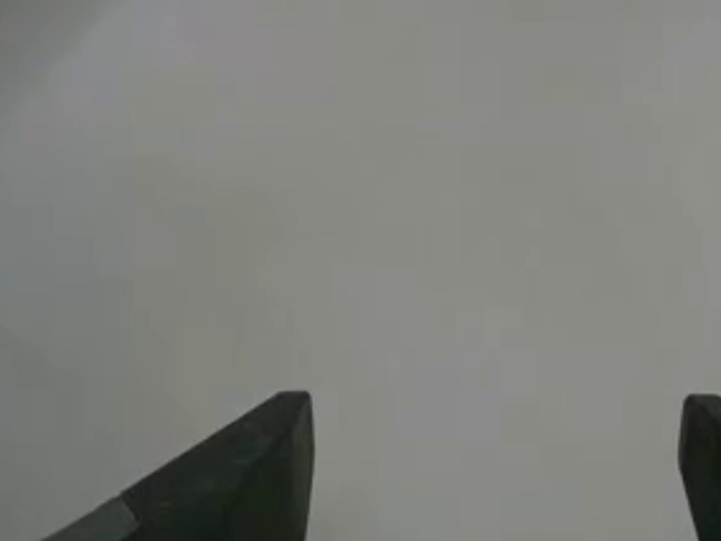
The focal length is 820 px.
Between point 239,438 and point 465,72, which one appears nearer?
point 239,438

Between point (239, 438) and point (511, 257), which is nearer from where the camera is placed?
point (239, 438)

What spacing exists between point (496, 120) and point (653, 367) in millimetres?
91

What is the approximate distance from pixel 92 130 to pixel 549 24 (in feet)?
0.497

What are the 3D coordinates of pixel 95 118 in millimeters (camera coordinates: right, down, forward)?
(-73, -42, 237)

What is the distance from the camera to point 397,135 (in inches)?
9.94

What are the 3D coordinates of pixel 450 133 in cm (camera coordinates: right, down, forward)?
(2.9, -4.3, 25.6)

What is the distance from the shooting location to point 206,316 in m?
0.224

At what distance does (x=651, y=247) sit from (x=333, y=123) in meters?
0.107

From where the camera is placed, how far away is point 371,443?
0.725 ft

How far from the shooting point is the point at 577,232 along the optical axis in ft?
0.832

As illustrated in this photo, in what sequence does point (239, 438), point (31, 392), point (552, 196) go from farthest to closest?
point (552, 196)
point (31, 392)
point (239, 438)

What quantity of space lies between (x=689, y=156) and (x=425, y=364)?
0.395ft

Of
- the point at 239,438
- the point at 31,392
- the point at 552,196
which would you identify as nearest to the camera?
the point at 239,438

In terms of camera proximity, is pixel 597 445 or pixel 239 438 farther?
pixel 597 445

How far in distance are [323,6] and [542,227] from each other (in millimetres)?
98

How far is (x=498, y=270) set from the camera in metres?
0.244

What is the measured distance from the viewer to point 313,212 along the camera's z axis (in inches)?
9.43

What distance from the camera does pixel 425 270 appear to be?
0.240 metres

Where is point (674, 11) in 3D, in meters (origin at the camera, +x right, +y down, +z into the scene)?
(0.114, -0.094, 0.290)

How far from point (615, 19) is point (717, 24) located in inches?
1.65

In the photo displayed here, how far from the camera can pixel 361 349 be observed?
229 mm

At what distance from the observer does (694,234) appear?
26.1 cm
